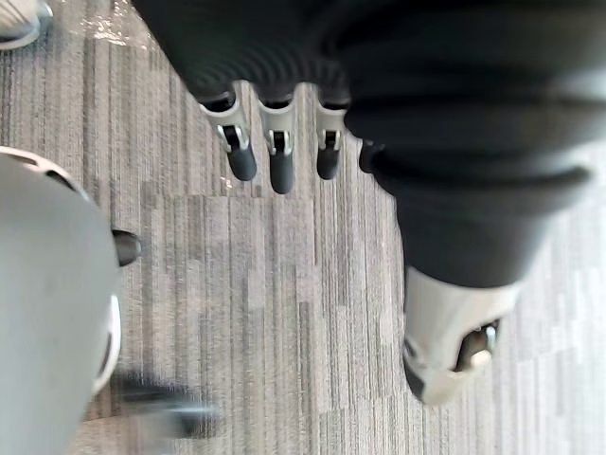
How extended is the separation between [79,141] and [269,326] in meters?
0.478

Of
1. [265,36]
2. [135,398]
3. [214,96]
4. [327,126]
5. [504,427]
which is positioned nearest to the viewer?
[265,36]

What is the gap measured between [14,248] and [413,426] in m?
0.865

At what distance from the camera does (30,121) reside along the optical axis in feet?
1.520

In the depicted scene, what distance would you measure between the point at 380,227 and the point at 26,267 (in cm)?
65.2

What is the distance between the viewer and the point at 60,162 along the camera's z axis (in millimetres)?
474

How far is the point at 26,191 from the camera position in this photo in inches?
5.25

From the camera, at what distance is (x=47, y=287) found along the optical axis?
129 millimetres

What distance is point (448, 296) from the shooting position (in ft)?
0.221

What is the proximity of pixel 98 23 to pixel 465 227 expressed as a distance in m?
0.705

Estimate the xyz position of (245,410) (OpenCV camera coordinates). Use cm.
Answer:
(-13.3, 35.3, 57.5)

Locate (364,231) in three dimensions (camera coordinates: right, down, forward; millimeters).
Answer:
(125, -8, 686)

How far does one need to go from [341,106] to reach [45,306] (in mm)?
159

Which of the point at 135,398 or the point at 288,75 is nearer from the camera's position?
the point at 288,75

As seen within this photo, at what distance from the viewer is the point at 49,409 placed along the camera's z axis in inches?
4.98

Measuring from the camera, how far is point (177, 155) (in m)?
0.542

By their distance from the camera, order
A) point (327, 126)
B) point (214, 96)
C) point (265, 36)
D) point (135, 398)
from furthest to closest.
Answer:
point (135, 398), point (327, 126), point (214, 96), point (265, 36)

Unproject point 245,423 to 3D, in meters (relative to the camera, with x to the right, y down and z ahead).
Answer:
(-0.133, 0.377, 0.574)

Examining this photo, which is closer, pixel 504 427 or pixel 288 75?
pixel 288 75

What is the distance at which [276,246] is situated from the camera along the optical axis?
60.6cm

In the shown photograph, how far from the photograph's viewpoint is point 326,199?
0.651 meters

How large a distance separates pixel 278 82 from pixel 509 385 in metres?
1.186
